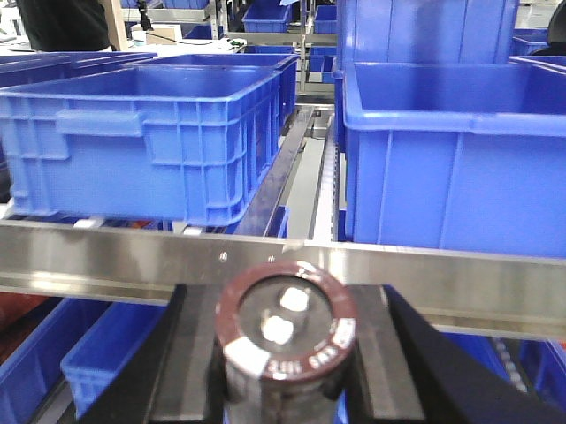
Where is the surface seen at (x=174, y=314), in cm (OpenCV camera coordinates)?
(-2.3, 2.5, 9.4)

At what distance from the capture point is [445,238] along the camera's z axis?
0.48 metres

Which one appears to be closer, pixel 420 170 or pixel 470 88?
pixel 420 170

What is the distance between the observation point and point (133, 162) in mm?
530

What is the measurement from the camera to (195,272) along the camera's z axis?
51.9 centimetres

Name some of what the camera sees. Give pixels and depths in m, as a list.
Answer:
- cylindrical capacitor [285, 329]: 0.091 m
- shelf [460, 278]: 0.479 m
- metal track [327, 185]: 0.707 m

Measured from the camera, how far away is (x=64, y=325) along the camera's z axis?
97.0 cm

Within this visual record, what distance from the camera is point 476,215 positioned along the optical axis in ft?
1.52

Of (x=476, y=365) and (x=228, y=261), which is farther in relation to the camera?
(x=228, y=261)

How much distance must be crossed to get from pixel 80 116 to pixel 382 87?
0.57 metres

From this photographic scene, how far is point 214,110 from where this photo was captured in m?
0.49

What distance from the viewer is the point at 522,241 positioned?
0.47 m

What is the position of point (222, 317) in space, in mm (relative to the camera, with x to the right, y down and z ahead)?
(-13, 25, 92)

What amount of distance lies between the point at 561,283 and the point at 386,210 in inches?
7.21

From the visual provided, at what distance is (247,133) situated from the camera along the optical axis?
0.57m

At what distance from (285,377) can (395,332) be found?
0.03 meters

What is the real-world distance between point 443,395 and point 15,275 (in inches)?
23.88

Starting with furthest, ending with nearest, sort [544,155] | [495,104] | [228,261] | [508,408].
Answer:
[495,104] > [228,261] > [544,155] > [508,408]
